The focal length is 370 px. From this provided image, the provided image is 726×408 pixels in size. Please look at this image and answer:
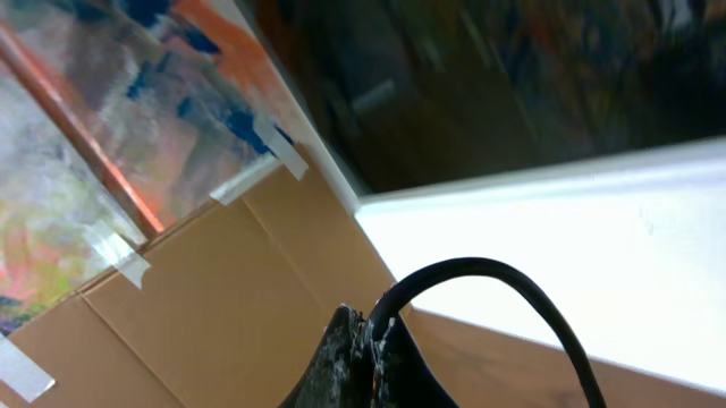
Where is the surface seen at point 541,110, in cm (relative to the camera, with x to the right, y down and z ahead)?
(32.5, -16.4, 65.3)

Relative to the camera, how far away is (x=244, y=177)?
0.914m

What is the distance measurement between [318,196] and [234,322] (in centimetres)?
37.8

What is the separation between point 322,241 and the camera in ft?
3.290

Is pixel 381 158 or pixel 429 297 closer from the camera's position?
pixel 381 158

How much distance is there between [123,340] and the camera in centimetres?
76.4

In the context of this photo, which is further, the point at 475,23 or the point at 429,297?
the point at 429,297

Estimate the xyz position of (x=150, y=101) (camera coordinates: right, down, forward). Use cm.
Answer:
(-47.3, -22.7, 82.5)

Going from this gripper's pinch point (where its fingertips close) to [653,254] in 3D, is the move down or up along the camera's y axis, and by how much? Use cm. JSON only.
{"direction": "down", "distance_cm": 3.4}

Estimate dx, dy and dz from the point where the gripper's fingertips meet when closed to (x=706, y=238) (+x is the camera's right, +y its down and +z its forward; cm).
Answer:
(39.9, 0.7, 32.5)

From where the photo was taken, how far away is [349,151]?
1.024 metres

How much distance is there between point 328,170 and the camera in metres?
1.027

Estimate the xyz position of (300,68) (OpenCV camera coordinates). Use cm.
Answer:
(-16.3, -36.5, 100.3)

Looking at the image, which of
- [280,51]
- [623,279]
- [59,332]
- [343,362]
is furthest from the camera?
[280,51]

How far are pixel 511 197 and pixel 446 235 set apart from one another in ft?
0.686

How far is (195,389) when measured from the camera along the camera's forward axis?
825 mm

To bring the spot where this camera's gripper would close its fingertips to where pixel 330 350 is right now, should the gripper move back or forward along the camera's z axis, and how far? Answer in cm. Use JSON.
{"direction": "back", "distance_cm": 2.7}

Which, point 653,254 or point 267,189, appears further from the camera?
point 267,189

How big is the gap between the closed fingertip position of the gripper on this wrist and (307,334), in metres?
0.935

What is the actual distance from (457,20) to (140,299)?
856mm

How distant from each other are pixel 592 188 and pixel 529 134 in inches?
8.33

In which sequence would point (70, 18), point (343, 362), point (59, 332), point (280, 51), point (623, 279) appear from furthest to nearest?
point (280, 51), point (70, 18), point (59, 332), point (623, 279), point (343, 362)

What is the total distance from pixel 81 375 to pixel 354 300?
0.630 metres

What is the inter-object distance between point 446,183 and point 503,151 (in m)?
0.144

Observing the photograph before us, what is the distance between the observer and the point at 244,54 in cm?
93.8

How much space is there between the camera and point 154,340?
0.792m

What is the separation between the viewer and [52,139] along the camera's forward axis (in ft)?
2.409
